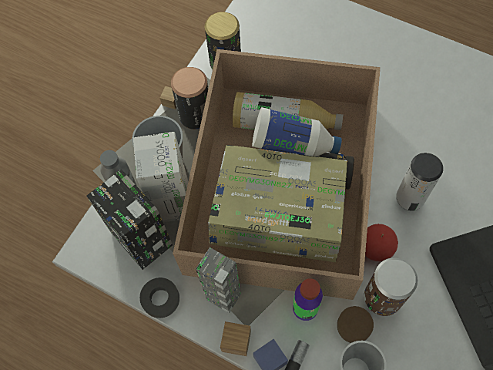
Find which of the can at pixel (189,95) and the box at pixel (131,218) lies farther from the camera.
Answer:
The can lies farther out.
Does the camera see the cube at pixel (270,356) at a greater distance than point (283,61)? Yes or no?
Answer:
no
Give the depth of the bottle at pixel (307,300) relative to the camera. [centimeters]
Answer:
Looks like 94.1cm.
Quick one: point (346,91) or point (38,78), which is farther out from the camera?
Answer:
Point (38,78) is further.
